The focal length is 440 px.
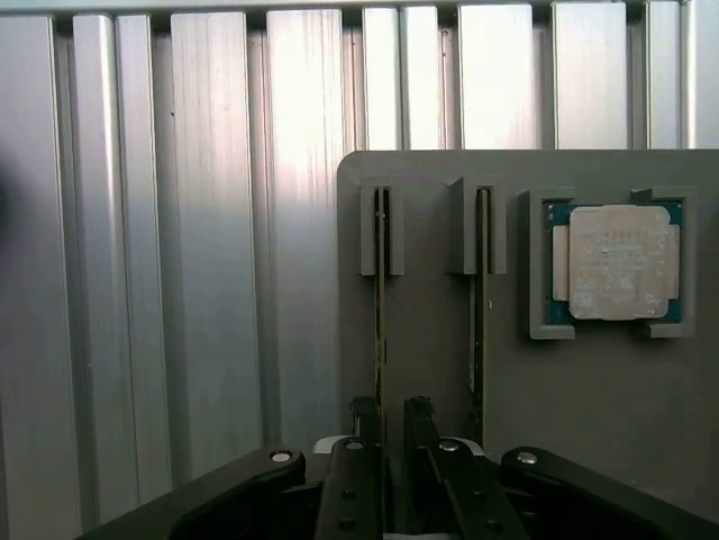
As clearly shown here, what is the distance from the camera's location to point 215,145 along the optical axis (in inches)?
7.30

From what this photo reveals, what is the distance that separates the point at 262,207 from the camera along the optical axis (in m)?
0.188

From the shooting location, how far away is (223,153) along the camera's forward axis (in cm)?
18.5

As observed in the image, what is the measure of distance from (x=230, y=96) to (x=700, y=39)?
200mm

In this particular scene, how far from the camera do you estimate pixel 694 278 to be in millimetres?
168

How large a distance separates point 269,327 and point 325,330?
2.4 centimetres

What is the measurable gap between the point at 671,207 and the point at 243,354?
0.591ft

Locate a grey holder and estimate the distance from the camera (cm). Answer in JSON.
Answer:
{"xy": [427, 371], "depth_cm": 18.0}

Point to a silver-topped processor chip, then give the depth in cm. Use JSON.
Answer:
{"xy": [616, 260], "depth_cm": 16.6}

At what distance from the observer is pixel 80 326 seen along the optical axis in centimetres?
18.6

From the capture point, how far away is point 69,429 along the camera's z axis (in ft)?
0.613

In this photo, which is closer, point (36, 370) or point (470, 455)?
point (470, 455)

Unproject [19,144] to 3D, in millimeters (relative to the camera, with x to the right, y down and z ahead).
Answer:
(-142, -55, 183)

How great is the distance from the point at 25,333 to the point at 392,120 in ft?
0.589

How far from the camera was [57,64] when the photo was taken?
0.185 metres

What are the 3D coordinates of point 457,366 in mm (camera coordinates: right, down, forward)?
(41, 37, 180)

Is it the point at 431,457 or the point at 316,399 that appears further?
the point at 316,399

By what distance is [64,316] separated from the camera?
18.5cm
